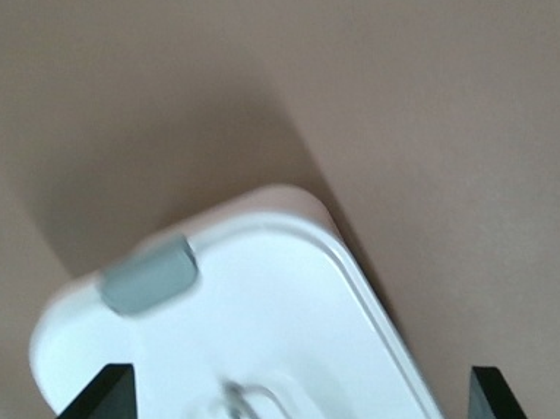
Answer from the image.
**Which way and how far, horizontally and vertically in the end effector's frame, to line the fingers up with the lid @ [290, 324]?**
left by 2.1 cm / down by 4.9 cm

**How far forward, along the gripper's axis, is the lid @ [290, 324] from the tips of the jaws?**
20.3 cm

